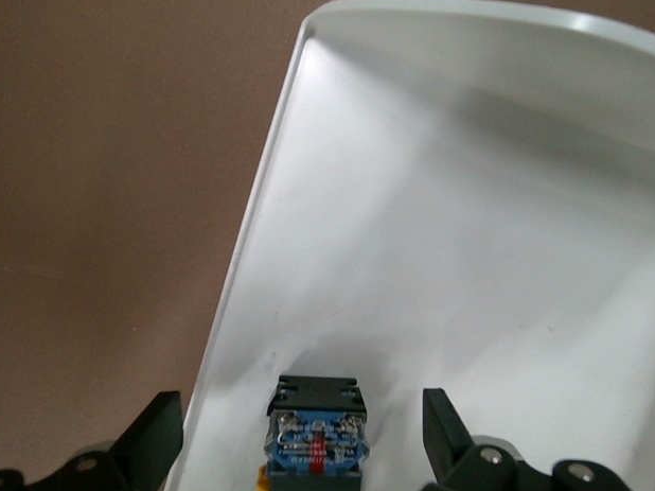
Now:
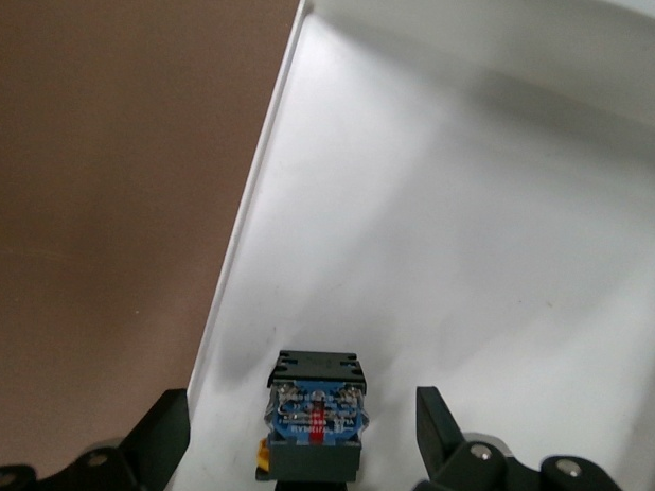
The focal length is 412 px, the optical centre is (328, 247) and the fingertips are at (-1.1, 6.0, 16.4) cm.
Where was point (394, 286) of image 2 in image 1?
[394, 310]
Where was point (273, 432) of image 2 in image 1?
[273, 462]
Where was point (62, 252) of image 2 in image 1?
[57, 269]
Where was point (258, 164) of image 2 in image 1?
[258, 188]
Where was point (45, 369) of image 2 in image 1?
[40, 387]
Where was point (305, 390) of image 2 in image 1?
[305, 420]
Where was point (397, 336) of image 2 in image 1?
[399, 355]
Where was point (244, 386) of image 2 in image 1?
[243, 411]
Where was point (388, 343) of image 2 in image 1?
[389, 364]
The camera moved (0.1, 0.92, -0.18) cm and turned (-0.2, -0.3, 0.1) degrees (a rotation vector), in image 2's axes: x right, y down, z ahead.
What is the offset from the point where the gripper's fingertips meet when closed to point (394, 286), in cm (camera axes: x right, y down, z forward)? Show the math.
Match in image 1: (394, 310)
Lens distortion: small
Without the rotation = (394, 310) rotated by (0.2, 0.3, -0.1) degrees = (396, 308)
Disparity in y = 308 − 286 = 22 px
Pixels from centre = 308 − 247 = 61 px
Depth = (focal length × move down − pixels from centre × move ahead) / disparity = (412 × 0.92 − 61 × (-0.18)) / 22 = (379.04 − (-10.98)) / 22 = 390.02 / 22 = 17.7 cm
Right of the camera = (x − centre x) × depth / focal length = (394 − 328) × 17.7 / 412 = 2.8 cm
Down from the camera = (y − centre y) × depth / focal length = (286 − 247) × 17.7 / 412 = 1.7 cm
From the fingertips = (right, down, depth) − fingertips = (2.8, 1.7, 17.7) − (-1.1, 6.0, 16.4) = (3.9, -4.3, 1.3) cm
Between the fingers? no
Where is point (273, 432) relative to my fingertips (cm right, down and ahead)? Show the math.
Match in image 1: (273, 462)
Lens distortion: small
Without the rotation = (273, 462) rotated by (0.2, 0.3, -0.1) degrees = (276, 460)
Disparity in y = 460 − 432 = 28 px
Pixels from centre = 460 − 247 = 213 px
Depth = (focal length × move down − pixels from centre × move ahead) / disparity = (412 × 0.92 − 213 × (-0.18)) / 28 = (379.04 − (-38.34)) / 28 = 417.38 / 28 = 14.9 cm
Right of the camera = (x − centre x) × depth / focal length = (273 − 328) × 14.9 / 412 = -2.0 cm
Down from the camera = (y − centre y) × depth / focal length = (432 − 247) × 14.9 / 412 = 6.7 cm
From the fingertips = (right, down, depth) − fingertips = (-2.0, 6.7, 14.9) − (-1.1, 6.0, 16.4) = (-0.9, 0.7, -1.5) cm
Between the fingers? yes
